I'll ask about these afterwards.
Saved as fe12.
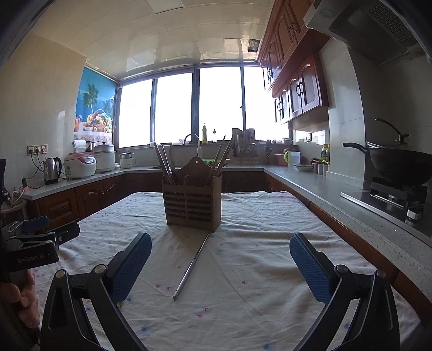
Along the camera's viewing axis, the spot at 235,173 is 1.49 m out.
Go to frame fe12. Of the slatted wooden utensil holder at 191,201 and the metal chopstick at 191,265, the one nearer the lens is the metal chopstick.
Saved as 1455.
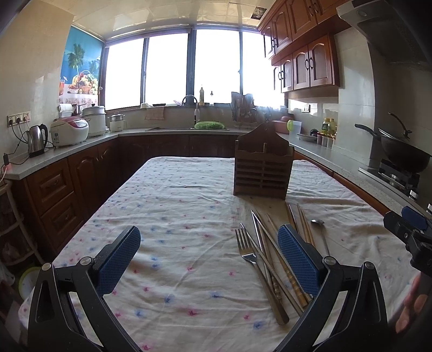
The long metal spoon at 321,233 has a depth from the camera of 0.26 m.
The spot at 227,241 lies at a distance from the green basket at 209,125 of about 1.38 m.
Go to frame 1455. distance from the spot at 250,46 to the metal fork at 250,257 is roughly 2.48 m
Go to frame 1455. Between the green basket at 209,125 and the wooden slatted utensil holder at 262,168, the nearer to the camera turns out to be the wooden slatted utensil holder.
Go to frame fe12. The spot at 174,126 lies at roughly 2.19 m from the camera.
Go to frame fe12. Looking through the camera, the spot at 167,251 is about 0.31 m away.
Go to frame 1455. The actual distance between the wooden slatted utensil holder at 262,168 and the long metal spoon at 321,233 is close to 0.21 m.
